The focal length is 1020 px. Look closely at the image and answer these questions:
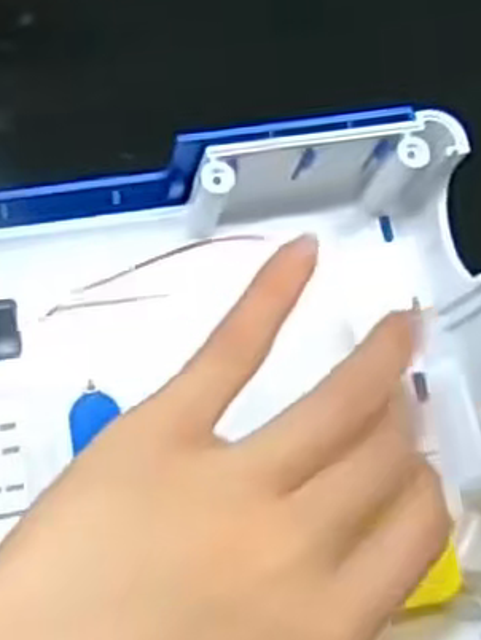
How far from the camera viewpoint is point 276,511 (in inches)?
8.19

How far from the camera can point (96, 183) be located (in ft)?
0.991

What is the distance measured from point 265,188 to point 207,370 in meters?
0.104

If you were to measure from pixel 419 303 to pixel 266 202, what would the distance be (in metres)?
0.058

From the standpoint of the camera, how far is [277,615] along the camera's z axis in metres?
0.202

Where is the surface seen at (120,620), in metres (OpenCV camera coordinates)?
(-0.023, 0.055, 0.196)

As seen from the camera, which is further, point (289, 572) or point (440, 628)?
point (440, 628)

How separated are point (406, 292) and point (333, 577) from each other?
13.3 centimetres

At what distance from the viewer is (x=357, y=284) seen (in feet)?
1.061

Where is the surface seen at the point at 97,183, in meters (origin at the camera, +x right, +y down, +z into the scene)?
(-0.043, -0.041, 0.302)

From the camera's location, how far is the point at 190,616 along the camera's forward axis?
0.198 m

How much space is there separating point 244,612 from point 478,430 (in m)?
0.124

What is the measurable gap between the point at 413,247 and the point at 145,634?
0.555ft

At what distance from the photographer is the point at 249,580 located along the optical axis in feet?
0.662

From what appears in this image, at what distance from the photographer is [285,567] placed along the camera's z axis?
204mm

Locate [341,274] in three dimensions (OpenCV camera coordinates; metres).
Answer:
(0.032, -0.015, 0.323)

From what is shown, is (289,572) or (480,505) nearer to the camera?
(289,572)

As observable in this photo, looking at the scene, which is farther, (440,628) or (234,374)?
(440,628)

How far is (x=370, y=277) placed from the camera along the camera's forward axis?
32.4 centimetres

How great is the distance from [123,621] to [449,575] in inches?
4.46

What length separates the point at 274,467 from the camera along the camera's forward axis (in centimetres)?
21.2
